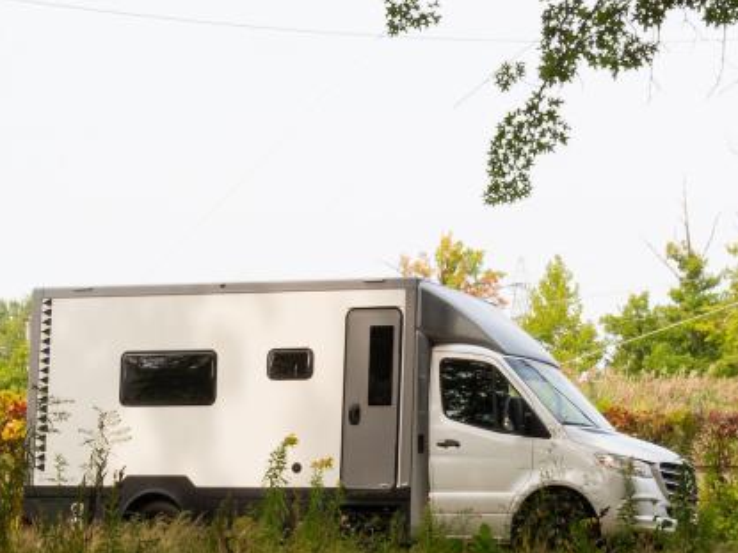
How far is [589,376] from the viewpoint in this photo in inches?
1199

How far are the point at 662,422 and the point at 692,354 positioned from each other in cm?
2520

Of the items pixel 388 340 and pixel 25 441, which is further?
pixel 388 340

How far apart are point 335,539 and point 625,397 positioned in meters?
20.5

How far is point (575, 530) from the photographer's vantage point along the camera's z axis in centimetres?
727

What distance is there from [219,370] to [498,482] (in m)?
3.00

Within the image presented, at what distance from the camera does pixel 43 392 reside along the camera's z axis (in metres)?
14.3

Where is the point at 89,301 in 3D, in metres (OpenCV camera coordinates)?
(-2.91, 0.26, 15.95)

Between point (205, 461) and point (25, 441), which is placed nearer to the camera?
point (25, 441)

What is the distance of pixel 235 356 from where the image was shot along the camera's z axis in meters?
15.3

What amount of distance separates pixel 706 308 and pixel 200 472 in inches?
1247

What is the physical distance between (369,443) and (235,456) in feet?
4.65

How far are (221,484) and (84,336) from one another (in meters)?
2.20

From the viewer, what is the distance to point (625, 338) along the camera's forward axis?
4669cm

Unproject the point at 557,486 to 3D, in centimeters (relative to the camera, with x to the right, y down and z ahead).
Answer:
(177, 197, 1445)

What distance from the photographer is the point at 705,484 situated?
14.3 meters

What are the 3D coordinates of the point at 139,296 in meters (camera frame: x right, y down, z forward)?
(-2.36, 0.20, 15.74)

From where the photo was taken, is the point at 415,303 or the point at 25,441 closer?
the point at 25,441

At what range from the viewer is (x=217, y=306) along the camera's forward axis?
15.4 m

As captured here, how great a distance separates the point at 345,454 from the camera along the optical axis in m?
14.8

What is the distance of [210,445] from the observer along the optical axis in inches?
603
